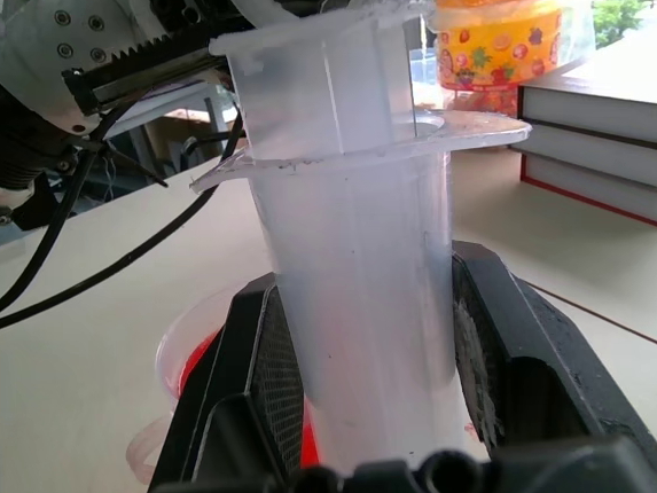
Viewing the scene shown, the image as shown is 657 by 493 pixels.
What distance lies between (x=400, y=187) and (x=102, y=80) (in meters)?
0.085

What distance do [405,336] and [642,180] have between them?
420mm

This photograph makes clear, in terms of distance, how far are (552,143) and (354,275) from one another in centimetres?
45.1

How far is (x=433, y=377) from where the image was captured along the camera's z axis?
8.8cm

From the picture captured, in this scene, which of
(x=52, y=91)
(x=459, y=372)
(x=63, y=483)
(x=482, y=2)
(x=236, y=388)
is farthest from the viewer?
(x=482, y=2)

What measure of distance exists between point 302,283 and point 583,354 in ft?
0.150

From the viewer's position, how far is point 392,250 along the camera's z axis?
7.7 centimetres

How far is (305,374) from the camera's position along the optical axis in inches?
3.66

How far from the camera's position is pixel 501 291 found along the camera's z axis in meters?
0.073

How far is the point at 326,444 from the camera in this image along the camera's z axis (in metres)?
0.098

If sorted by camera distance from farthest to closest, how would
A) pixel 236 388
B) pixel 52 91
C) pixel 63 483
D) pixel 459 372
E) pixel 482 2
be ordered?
pixel 482 2 > pixel 63 483 > pixel 52 91 > pixel 459 372 > pixel 236 388

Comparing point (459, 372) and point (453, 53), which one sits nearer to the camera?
point (459, 372)

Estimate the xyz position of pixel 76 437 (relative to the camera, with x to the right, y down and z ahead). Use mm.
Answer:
(-163, 123, 289)

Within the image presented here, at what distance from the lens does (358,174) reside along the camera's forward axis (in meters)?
0.072

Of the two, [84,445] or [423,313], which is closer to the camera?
[423,313]

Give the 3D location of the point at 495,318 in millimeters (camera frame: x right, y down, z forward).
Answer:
(25, 11, 67)

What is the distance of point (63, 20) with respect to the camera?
17.4cm

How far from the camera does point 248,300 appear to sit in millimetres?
82

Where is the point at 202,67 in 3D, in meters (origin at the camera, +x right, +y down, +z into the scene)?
(-0.033, -0.047, 0.119)

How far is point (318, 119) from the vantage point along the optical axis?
0.240 ft

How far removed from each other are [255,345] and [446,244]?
0.127 ft

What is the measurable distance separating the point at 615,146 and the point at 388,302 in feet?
1.375

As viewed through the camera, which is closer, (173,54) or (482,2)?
(173,54)
